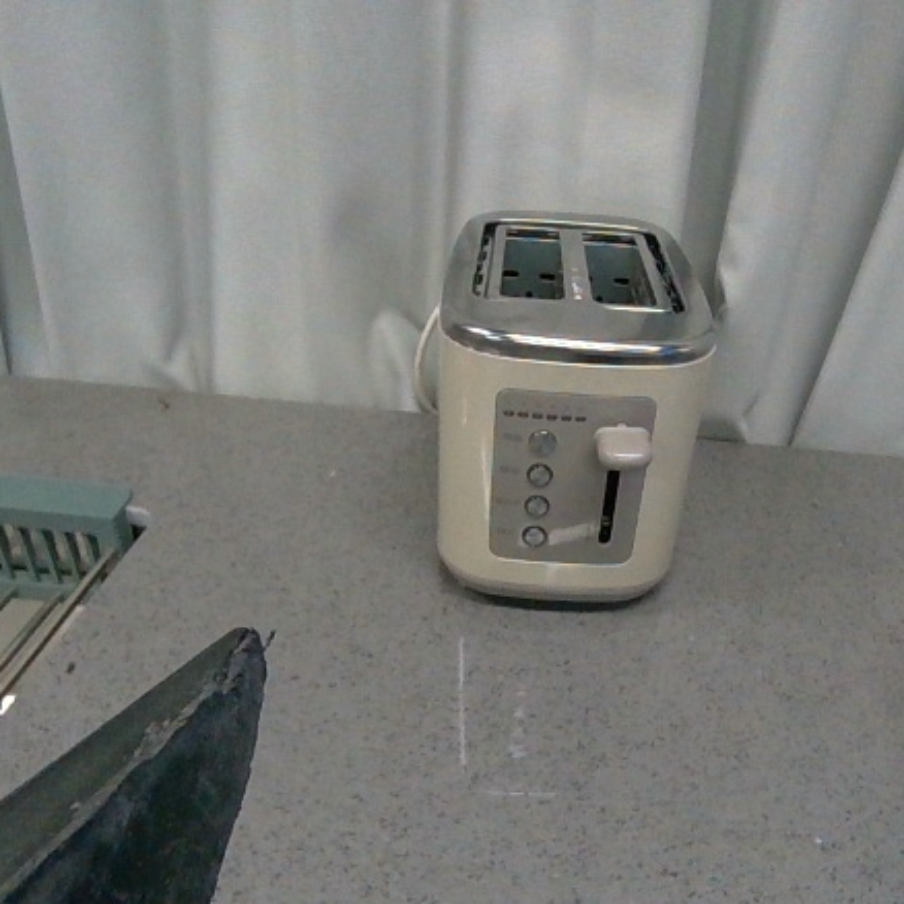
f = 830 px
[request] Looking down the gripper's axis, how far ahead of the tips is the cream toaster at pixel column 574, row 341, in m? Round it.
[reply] 0.32 metres
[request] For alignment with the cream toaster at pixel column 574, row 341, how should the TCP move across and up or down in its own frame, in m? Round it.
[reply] right: 0.02 metres, then down: 0.07 metres
